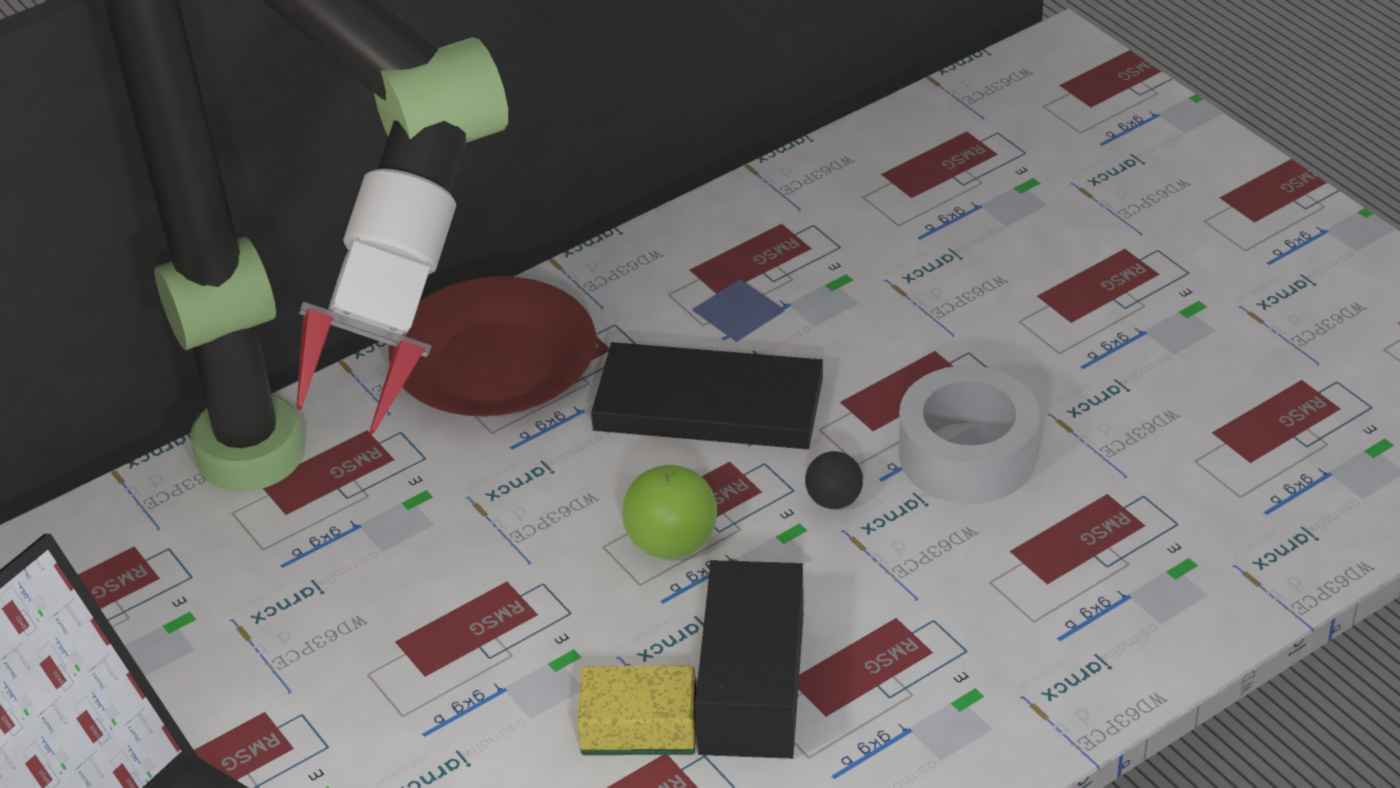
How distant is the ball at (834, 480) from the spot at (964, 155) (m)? 0.49 m.
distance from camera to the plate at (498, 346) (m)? 2.30 m.
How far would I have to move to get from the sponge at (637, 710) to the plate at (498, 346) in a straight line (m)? 0.47 m.
